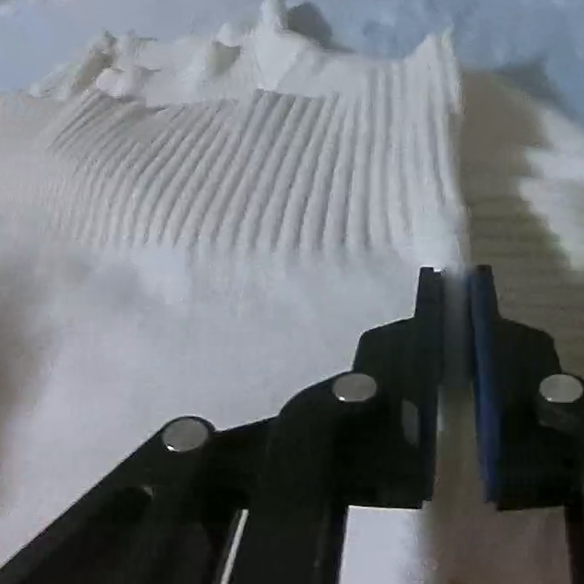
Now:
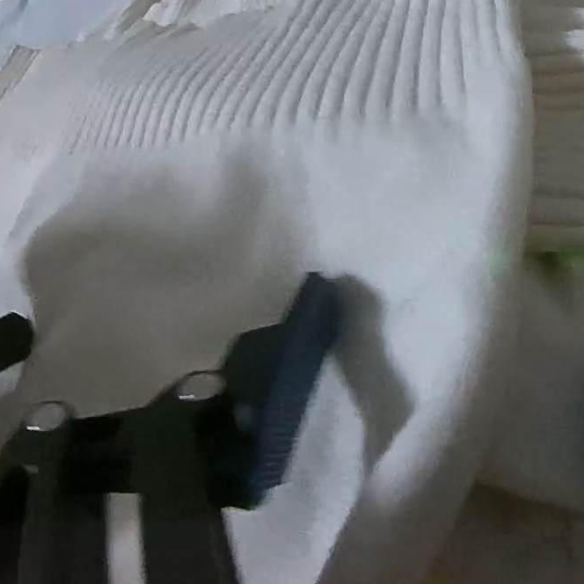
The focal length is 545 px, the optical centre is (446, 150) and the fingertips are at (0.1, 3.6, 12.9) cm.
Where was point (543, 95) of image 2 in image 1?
[481, 240]
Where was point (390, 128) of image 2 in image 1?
[345, 267]
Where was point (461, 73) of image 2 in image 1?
[406, 215]
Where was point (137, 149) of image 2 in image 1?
[103, 244]
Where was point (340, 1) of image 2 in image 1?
[292, 110]
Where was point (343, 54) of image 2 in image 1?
[297, 175]
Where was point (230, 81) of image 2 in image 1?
[188, 187]
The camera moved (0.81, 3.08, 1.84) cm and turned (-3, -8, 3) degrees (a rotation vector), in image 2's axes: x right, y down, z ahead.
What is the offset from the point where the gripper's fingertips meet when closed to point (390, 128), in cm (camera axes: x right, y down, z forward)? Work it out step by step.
Match in image 1: (345, 267)
Lens distortion: small
Without the rotation = (345, 267) rotated by (3, 8, -3) degrees = (428, 239)
Shift in y = 239 - 128 = 111 px
Pixels from centre = 239 - 150 = 89 px
Depth = (focal length · move down - pixels from centre · move ahead) / shift = (545 · 3.08 - 89 · 1.84) / 111 = (1678.6 - 163.76) / 111 = 1514.84 / 111 = 13.6 cm
Right of the camera = (x - centre x) · depth / focal length = (390 - 446) · 13.6 / 545 = -1.4 cm
Down from the camera = (y - centre y) · depth / focal length = (128 - 150) · 13.6 / 545 = -0.5 cm
Offset = (right, down, depth) - fingertips = (-1.4, -0.5, 13.6) - (0.1, 3.6, 12.9) = (-1.5, -4.1, 0.7) cm
Is that point where the fingertips would close? no
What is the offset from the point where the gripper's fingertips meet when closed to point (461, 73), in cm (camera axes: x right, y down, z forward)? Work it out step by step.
Match in image 1: (406, 215)
Lens distortion: small
Without the rotation = (406, 215) rotated by (3, 8, -3) degrees = (485, 186)
Shift in y = 186 - 73 = 113 px
Pixels from centre = 186 - 150 = 36 px
Depth = (focal length · move down - pixels from centre · move ahead) / shift = (545 · 3.08 - 36 · 1.84) / 113 = (1678.6 - 66.24) / 113 = 1612.36 / 113 = 14.3 cm
Right of the camera = (x - centre x) · depth / focal length = (461 - 446) · 14.3 / 545 = 0.4 cm
Down from the camera = (y - centre y) · depth / focal length = (73 - 150) · 14.3 / 545 = -2.0 cm
Offset = (right, down, depth) - fingertips = (0.4, -2.0, 14.3) - (0.1, 3.6, 12.9) = (0.3, -5.6, 1.4) cm
Is that point where the fingertips would close? no
